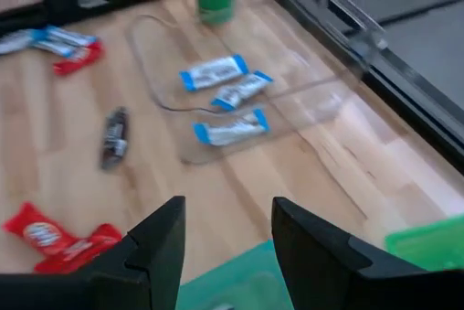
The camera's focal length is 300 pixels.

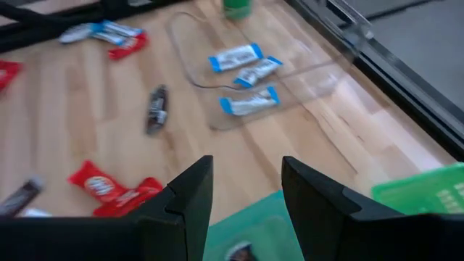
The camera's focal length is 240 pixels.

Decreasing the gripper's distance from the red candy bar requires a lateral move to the left.
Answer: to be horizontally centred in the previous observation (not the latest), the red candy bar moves right.
